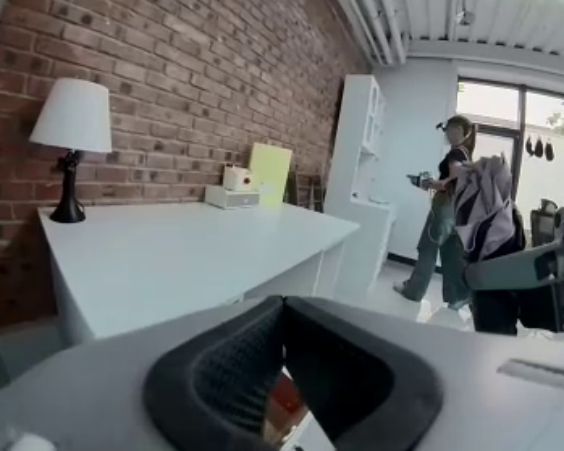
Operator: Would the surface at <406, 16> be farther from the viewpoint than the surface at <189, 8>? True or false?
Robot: true
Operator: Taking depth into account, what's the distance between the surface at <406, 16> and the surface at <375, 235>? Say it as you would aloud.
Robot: two hundred fifty-five centimetres
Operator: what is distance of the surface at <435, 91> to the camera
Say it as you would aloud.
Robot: two hundred fifty-three centimetres
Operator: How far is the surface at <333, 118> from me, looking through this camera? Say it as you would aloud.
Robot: two hundred twelve centimetres
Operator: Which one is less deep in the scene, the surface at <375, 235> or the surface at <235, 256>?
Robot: the surface at <235, 256>
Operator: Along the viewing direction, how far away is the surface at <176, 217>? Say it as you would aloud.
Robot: eighty centimetres
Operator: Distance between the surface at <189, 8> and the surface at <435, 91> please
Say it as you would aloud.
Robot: three hundred thirteen centimetres
